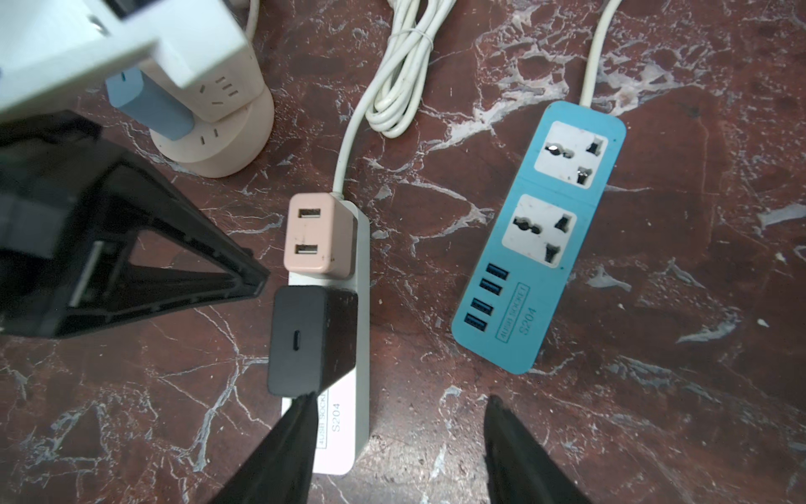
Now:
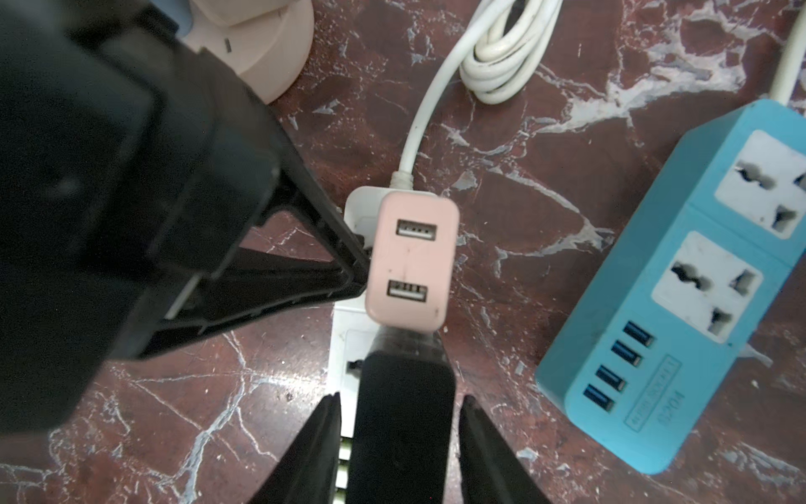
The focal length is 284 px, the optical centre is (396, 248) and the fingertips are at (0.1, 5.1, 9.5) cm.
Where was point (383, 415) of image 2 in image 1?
[280, 321]
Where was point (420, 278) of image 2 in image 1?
[313, 241]
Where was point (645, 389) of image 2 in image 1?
[507, 310]
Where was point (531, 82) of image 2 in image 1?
[420, 118]
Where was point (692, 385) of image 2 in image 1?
[540, 302]
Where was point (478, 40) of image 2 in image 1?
[373, 98]
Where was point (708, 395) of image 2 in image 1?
[553, 307]
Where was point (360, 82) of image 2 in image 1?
[307, 140]
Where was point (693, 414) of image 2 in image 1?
[545, 323]
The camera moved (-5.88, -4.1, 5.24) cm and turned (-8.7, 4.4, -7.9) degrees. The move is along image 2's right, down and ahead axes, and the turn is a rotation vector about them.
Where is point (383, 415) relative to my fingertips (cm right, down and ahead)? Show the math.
Match in image 1: (280, 321)
Lens distortion: small
With the camera's turn undone = (280, 321) rotated by (8.7, -4.4, 7.9) degrees = (251, 260)
Shift in y = 260 - 415 = -155 px
Pixels from centre = 260 - 248 = 12 px
Depth = (focal length * move down - pixels from centre * move ahead) / shift = (284 * (-4.1) - 12 * 5.24) / (-155) = (-1164.4 - 62.88) / (-155) = -1227.28 / (-155) = 7.9 cm
Right of the camera ~ -0.4 cm
Down from the camera ~ 4.3 cm
Offset = (right, down, depth) - fingertips = (-0.4, 4.3, 7.9) - (0.1, 5.1, 9.5) = (-0.5, -0.8, -1.6) cm
Would the fingertips close on that exact spot? maybe
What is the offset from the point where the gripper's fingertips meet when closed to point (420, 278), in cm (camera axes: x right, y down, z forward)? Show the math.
Match in image 1: (313, 241)
Lens distortion: small
With the camera's turn undone = (313, 241) rotated by (8.7, -4.4, 7.9) degrees = (292, 183)
Shift in x = 292 - 420 = -128 px
Pixels from centre = 292 - 396 = -104 px
Depth = (focal length * move right - pixels from centre * move ahead) / shift = (284 * (-5.88) - (-104) * 5.24) / (-128) = (-1669.92 - (-544.96)) / (-128) = -1124.96 / (-128) = 8.8 cm
Right of the camera = (x - centre x) * depth / focal length = (420 - 396) * 8.8 / 284 = 0.7 cm
Down from the camera = (y - centre y) * depth / focal length = (278 - 248) * 8.8 / 284 = 0.9 cm
Offset = (right, down, depth) - fingertips = (0.7, 0.9, 8.8) - (0.1, 5.1, 9.5) = (0.6, -4.2, -0.7) cm
Would the fingertips close on that exact spot? no
